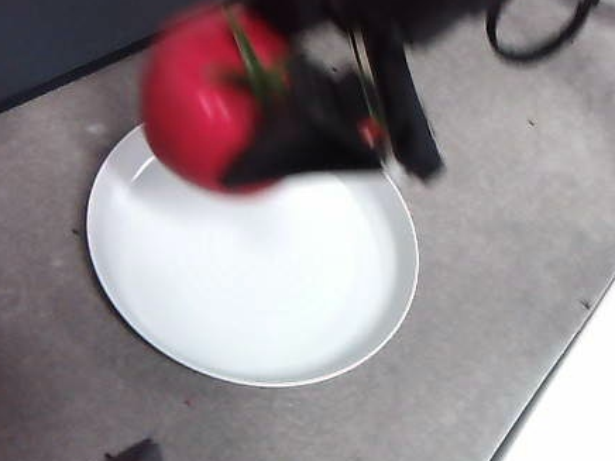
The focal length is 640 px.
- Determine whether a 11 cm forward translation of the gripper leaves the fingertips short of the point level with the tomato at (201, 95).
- Yes.
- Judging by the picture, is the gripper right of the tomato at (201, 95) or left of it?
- Right.
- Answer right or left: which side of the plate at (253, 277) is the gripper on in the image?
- Right.
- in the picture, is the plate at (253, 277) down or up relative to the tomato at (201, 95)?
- Down.
